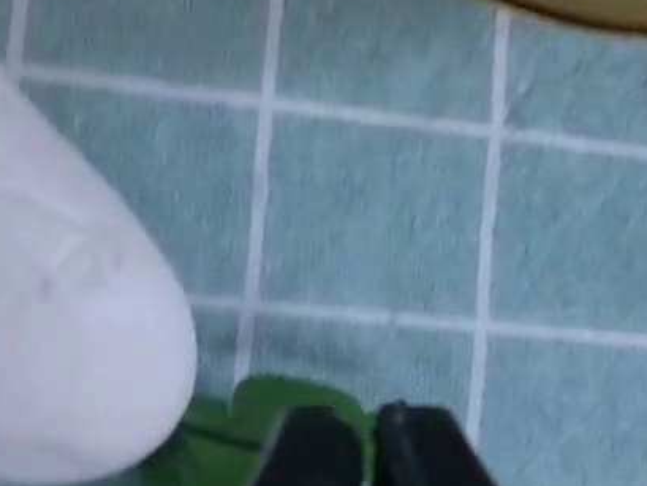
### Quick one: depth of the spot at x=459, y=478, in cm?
Approx. 10.1 centimetres

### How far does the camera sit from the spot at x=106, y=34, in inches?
Approx. 10.3 inches

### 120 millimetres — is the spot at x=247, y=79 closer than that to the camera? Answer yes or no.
No

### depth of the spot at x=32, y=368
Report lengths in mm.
Approx. 206 millimetres

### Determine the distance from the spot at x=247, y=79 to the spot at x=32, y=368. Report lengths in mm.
Approx. 85 millimetres

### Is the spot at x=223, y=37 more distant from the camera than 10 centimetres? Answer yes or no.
Yes

